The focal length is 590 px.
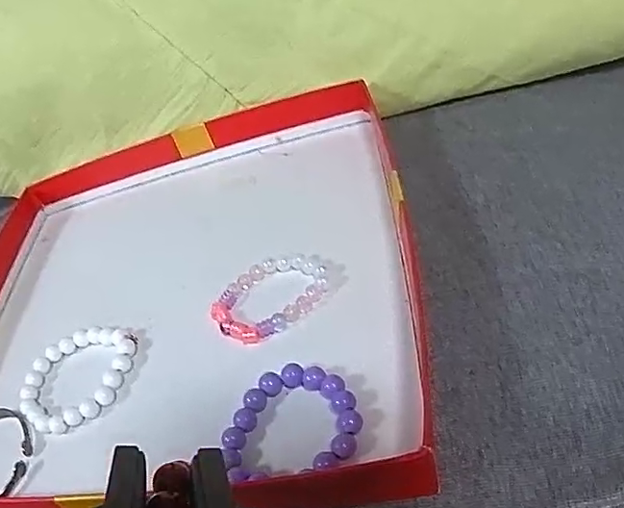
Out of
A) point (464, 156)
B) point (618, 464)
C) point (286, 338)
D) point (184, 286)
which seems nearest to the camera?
point (618, 464)

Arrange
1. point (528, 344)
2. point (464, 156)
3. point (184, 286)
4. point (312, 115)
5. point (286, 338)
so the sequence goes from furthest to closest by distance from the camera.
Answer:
point (312, 115) > point (464, 156) > point (184, 286) > point (286, 338) > point (528, 344)

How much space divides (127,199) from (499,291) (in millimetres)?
265

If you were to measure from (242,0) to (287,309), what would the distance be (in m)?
0.239

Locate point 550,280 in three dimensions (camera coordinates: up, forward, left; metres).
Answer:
(-0.009, 0.252, -0.109)

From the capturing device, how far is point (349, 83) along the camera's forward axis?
373mm

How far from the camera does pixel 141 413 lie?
0.824 ft

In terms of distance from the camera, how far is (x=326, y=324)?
0.261 metres

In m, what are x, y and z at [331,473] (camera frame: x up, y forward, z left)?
(-0.068, 0.178, -0.008)

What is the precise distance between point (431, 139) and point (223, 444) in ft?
0.750

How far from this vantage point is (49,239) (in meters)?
0.400

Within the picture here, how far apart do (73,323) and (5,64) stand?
23.3 centimetres

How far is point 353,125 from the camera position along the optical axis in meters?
0.383

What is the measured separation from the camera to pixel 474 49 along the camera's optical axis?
0.363 m

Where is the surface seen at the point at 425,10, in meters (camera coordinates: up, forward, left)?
(0.159, 0.364, -0.082)

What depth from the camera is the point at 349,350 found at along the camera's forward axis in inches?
9.72

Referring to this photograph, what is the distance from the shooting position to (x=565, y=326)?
0.232 meters

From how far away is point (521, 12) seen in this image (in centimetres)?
35.1

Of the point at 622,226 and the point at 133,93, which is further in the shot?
the point at 133,93

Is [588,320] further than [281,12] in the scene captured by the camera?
No

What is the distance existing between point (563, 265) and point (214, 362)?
0.551ft

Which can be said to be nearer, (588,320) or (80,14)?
(588,320)

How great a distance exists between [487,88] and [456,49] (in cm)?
3.4
